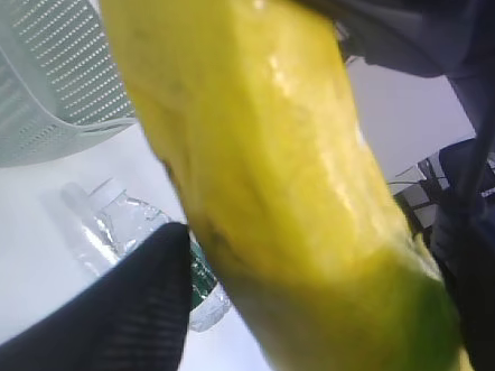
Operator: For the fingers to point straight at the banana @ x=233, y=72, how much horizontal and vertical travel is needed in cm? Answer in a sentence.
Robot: That's 1.5 cm to the left and 4.8 cm up.
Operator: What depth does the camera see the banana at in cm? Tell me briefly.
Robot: 8.8 cm or so.
